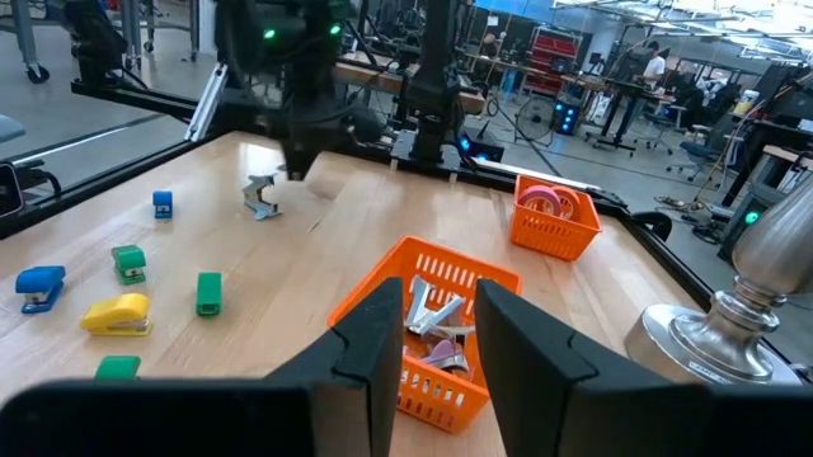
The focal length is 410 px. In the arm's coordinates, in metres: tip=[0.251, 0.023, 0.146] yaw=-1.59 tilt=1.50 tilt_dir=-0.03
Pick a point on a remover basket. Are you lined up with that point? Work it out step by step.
Remover basket: pixel (426, 323)
Where the gripper would land, going straight down: below the picture
Error right in the picture ~ 0.037 m
Error up in the picture ~ 0.188 m
Picture right, in the arm's axes = (cos(yaw), sin(yaw)) = (cos(-1.59), sin(-1.59)) = (-0.019, -1.000)
Picture up, in the arm's axes = (-sin(yaw), cos(yaw)) = (1.000, -0.019)
Move = error right * picture right + error up * picture up = 0.037 * (-0.019, -1.000) + 0.188 * (1.000, -0.019) = (0.187, -0.041) m
Goal = tip + move = (0.251, 0.023) + (0.187, -0.041) = (0.438, -0.018) m
Length of the move = sqrt(0.187**2 + (-0.041)**2) = 0.191 m
Lined up (within 0.02 m)? 0.191 >= 0.02, so no
